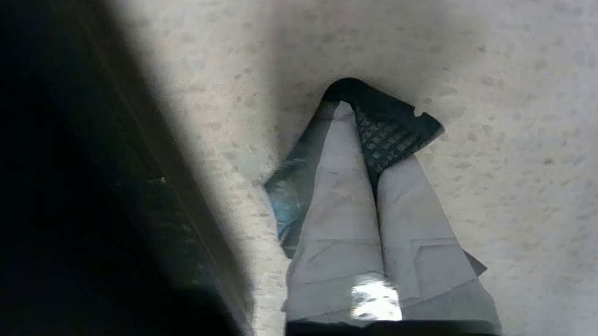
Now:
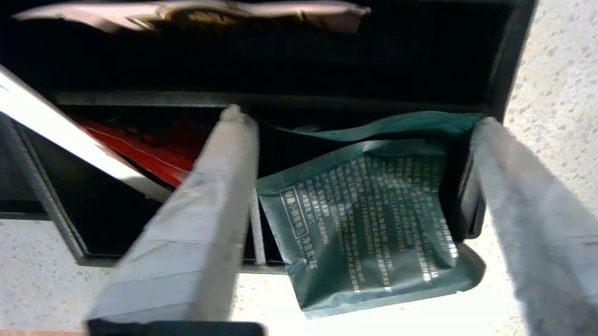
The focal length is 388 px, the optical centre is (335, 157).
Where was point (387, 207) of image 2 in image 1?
moved
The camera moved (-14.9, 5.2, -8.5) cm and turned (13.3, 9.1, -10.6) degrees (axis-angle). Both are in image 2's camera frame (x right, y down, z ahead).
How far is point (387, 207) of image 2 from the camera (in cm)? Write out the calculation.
Match in image 1: it moved, so can't triangulate
Estimated depth ≈ 13.7 cm
